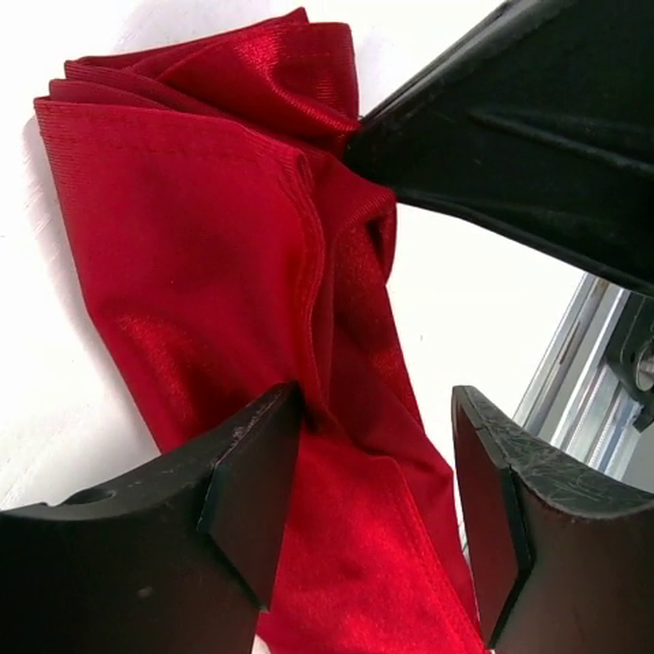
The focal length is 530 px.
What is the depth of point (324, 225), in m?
0.114
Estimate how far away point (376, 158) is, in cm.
12.0
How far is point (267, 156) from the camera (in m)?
0.107
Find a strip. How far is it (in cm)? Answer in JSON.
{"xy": [217, 232], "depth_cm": 12.3}
